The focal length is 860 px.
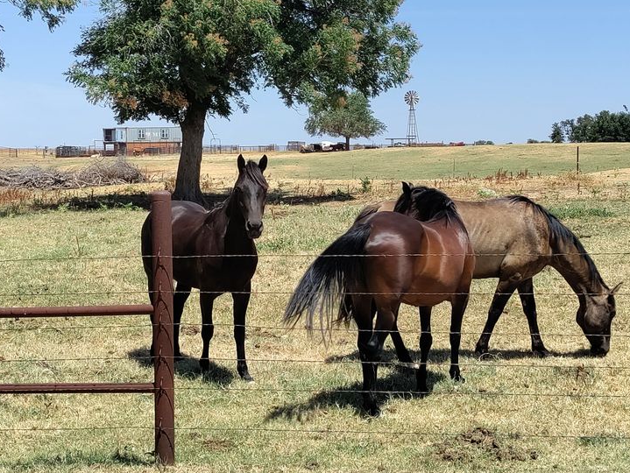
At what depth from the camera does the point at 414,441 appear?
7227 mm

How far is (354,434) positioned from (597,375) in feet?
11.0

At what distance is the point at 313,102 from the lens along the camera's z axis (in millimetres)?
28417

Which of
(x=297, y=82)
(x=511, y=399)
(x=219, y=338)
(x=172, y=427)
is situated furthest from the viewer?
(x=297, y=82)

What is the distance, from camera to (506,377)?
31.1 ft

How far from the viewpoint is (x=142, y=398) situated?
8.60 meters

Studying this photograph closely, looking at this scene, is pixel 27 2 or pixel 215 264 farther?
pixel 27 2

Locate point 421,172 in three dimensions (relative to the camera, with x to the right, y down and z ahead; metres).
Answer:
(5.64, -3.39, 46.04)

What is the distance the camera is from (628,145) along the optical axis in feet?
188

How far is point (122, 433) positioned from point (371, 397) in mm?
2248

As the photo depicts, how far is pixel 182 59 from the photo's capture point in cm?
2546

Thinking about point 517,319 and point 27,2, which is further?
point 27,2

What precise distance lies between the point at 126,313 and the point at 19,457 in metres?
1.61

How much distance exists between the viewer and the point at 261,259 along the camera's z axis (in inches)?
648

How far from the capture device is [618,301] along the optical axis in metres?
12.9

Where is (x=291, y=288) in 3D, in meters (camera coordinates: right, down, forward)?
(-0.39, 0.86, 14.24)

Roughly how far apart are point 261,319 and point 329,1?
739 inches

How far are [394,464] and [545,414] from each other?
201 cm

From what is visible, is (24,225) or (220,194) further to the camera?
(220,194)

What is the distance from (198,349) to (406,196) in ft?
10.9

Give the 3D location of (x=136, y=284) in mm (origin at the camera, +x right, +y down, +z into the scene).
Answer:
(-3043, 813, 14559)

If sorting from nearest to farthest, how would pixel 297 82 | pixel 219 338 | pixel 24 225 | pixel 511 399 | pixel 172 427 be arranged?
pixel 172 427 < pixel 511 399 < pixel 219 338 < pixel 24 225 < pixel 297 82

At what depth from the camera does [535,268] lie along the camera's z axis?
10.8m
